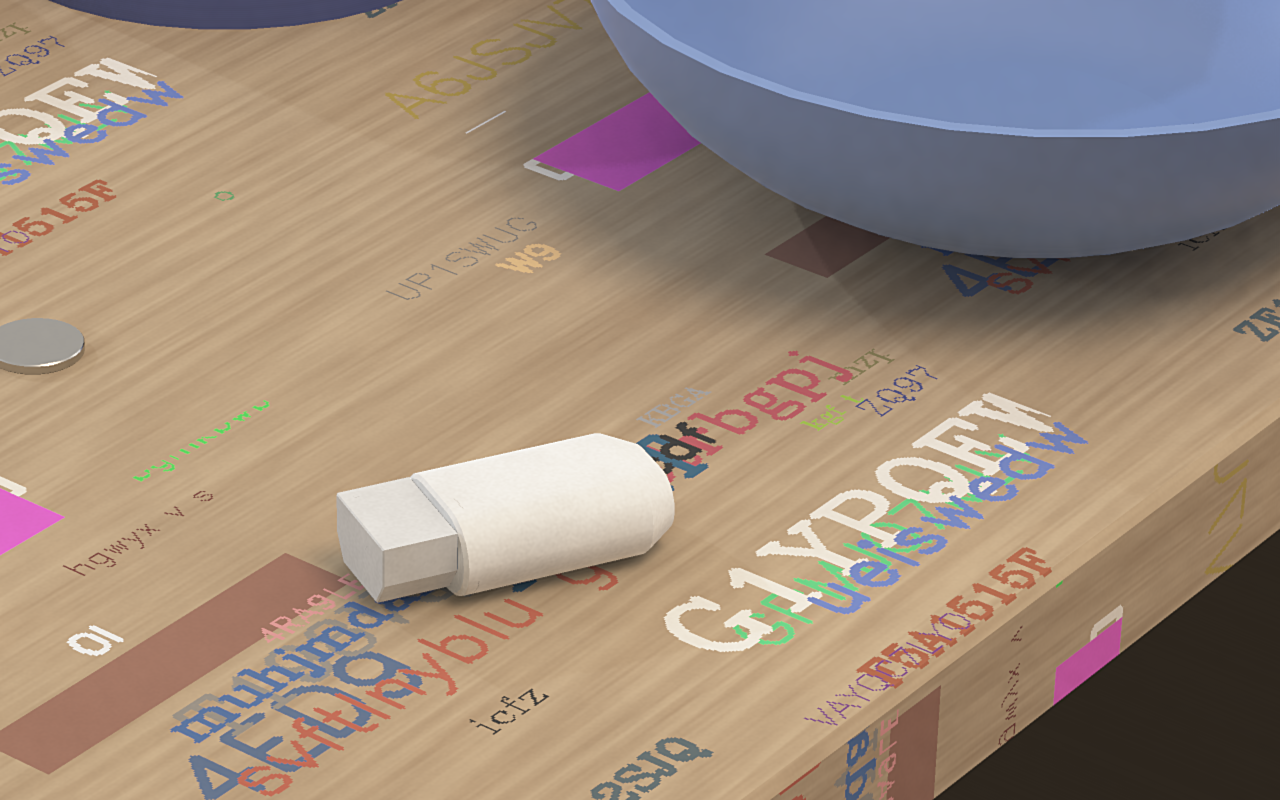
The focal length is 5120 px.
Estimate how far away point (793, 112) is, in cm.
93.4
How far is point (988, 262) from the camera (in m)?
0.985
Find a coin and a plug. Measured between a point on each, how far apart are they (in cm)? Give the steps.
Coin: pixel (39, 346), depth: about 94.3 cm
Plug: pixel (505, 518), depth: about 87.0 cm
Difference in the image plane: about 9.3 cm
Depth difference = 94.3 - 87.0 = 7.3 cm
Distance = sqrt(difference in the image plane^2 + depth difference^2) = sqrt(9.3^2 + 7.3^2) = 11.8 cm
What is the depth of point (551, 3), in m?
1.080
